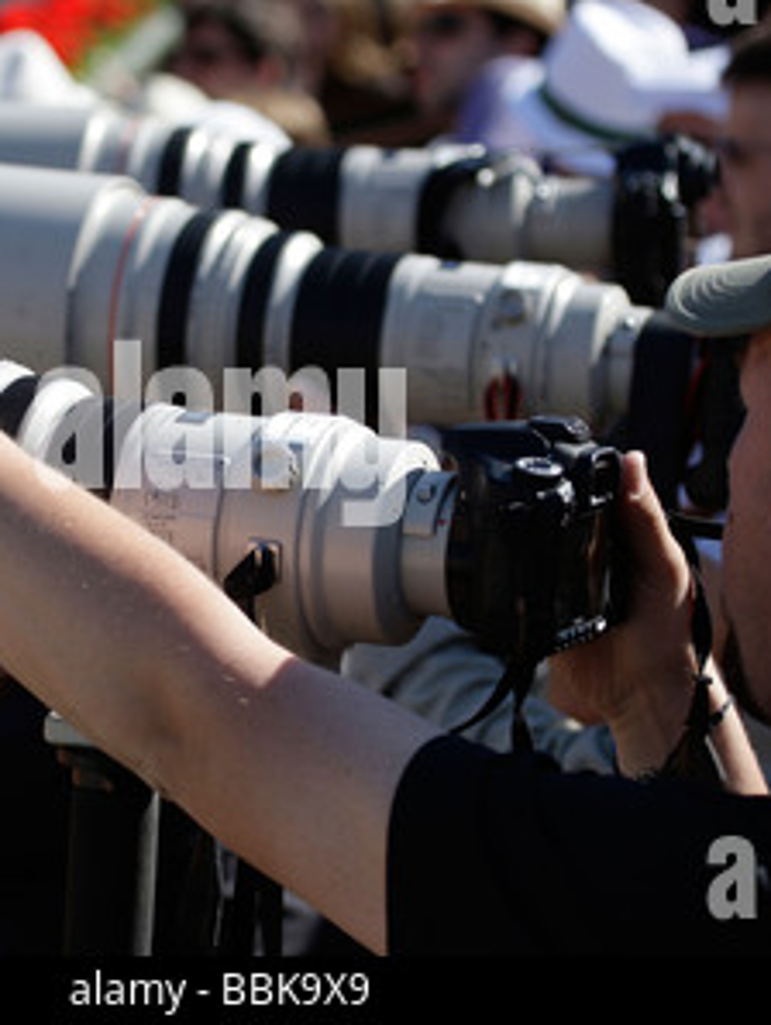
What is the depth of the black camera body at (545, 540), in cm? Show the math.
Edge pixels: (531, 418), (529, 663)
Real span ≈ 18.7 cm
Span in the image = sqrt((531 - 529)^2 + (663 - 418)^2) = 245 px
Focal length ≈ 4290 px
Distance = focal length * real span / span in the image = 4290 * 18.7 / 245 = 327.4 cm
